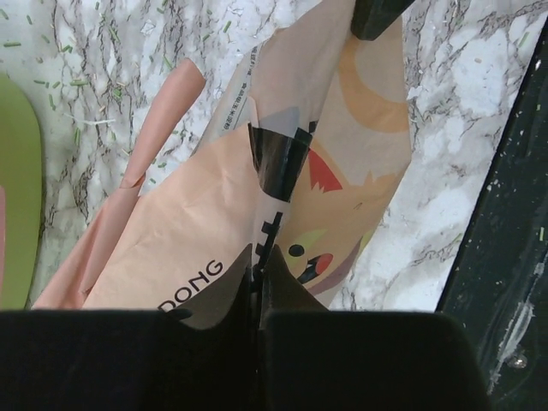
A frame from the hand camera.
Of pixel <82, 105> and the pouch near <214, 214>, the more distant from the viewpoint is pixel <82, 105>.
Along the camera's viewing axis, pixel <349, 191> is 15.4 centimetres out.
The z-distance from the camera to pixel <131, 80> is 25.1 centimetres.
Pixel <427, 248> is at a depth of 26.8 centimetres.
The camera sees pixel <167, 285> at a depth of 14.6 centimetres.
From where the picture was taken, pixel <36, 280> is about 28.6 centimetres away.
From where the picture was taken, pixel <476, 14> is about 23.4 centimetres away.
